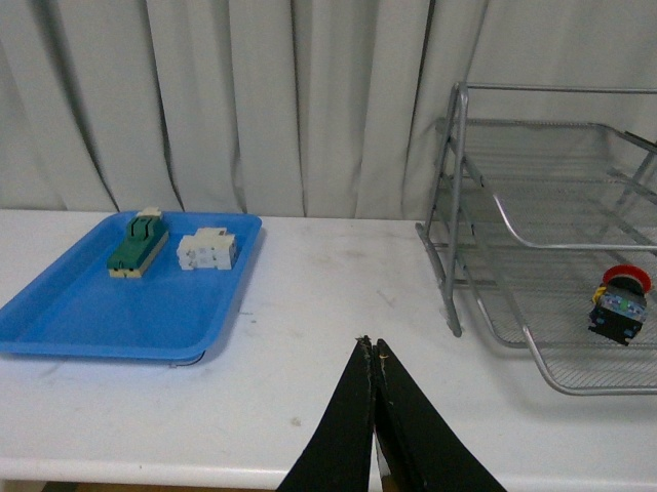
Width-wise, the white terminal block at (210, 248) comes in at 83 millimetres.
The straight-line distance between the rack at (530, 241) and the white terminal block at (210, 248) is 416 millimetres.
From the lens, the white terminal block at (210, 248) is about 590 millimetres away.
